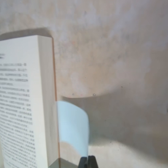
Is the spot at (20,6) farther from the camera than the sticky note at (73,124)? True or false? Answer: True
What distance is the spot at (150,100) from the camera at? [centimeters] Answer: 8.4
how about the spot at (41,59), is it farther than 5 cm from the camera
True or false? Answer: True
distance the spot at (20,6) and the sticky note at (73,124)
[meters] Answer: 0.150
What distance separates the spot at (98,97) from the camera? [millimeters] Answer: 106
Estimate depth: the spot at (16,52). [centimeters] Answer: 13.5
